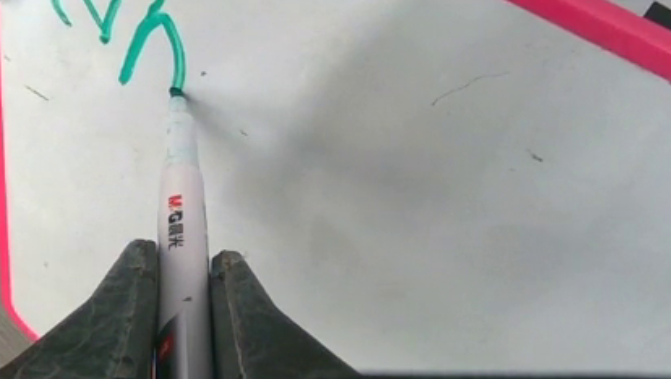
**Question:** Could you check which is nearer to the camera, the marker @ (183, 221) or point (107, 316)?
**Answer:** point (107, 316)

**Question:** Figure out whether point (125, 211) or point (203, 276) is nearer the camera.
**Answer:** point (203, 276)

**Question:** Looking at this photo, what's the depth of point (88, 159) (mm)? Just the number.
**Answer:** 211

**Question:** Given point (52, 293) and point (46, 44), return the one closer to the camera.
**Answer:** point (46, 44)

